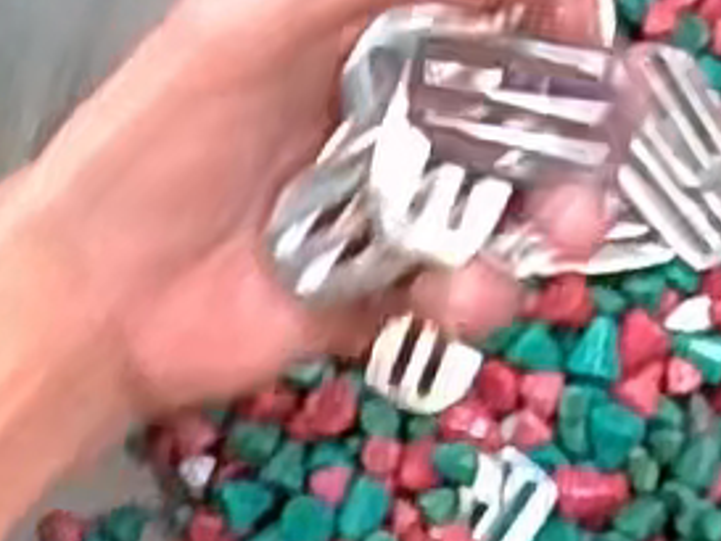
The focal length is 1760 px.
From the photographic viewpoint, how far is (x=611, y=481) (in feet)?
1.497

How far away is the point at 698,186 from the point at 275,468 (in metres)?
0.138

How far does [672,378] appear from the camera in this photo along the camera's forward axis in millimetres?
468

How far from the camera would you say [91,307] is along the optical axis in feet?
1.085

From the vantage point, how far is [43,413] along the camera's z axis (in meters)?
0.333

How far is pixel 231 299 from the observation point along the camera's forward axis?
34.4 cm

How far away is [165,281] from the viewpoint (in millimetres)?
335

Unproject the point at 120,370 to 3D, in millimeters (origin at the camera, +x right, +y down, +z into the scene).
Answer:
(-45, 19, 340)

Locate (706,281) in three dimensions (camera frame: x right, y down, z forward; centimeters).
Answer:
(9.4, 0.3, 47.2)

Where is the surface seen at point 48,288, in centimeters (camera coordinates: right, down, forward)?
(-5.7, 0.3, 32.7)

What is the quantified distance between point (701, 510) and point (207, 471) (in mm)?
130

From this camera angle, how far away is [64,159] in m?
0.326

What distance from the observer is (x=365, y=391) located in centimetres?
46.7

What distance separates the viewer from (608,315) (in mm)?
464
